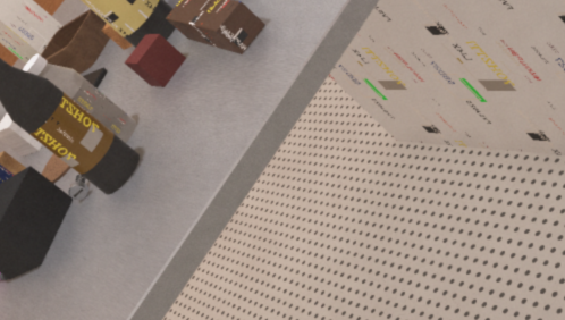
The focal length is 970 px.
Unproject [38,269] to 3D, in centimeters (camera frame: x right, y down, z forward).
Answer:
(-28.2, 12.7, 110.5)

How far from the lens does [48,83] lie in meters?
1.037

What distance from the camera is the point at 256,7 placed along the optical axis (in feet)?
3.719

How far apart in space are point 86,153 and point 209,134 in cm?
15.3

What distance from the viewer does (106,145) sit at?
3.493ft

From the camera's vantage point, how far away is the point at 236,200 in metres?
0.914

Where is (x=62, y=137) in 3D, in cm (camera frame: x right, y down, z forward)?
(-23.9, -2.4, 104.1)

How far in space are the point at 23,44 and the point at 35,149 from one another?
295 mm

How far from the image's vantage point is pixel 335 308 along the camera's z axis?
219.6cm

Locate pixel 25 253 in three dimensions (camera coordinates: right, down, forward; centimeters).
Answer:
(-29.4, 10.8, 109.5)

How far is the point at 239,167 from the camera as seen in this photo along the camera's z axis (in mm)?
914

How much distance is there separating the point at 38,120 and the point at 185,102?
0.565 ft

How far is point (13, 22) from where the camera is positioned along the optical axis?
62.69 inches

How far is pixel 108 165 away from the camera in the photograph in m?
1.067

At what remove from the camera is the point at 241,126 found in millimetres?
954
